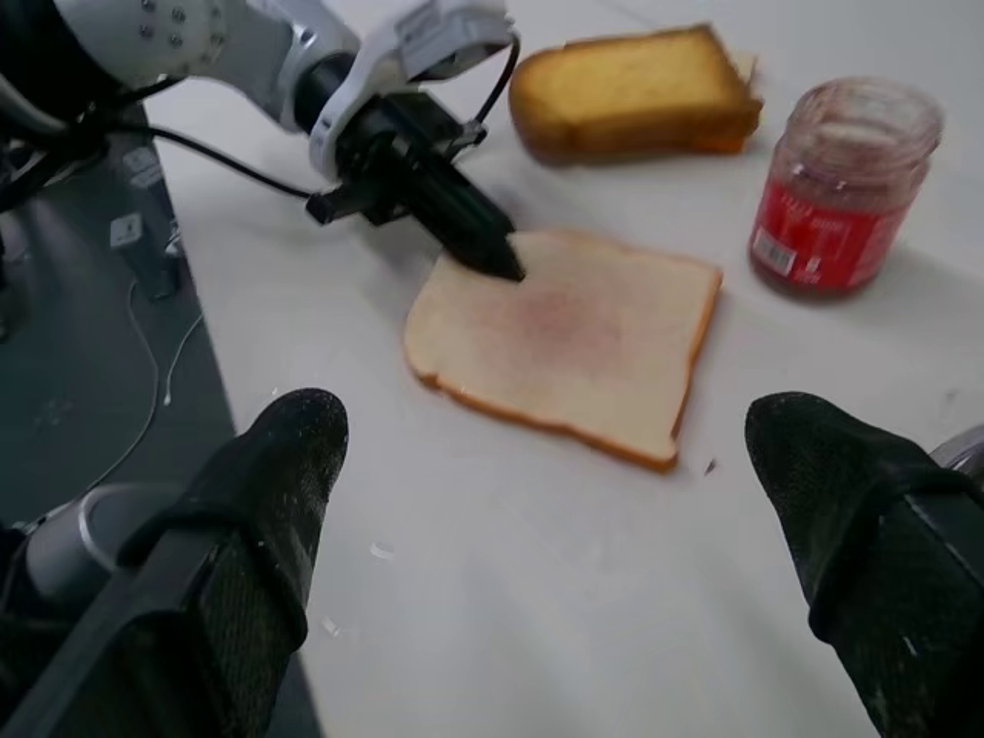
- How wide is the jar seen at 858,142 where the fingers would close on it in inches?
- Looks like 2.3in.
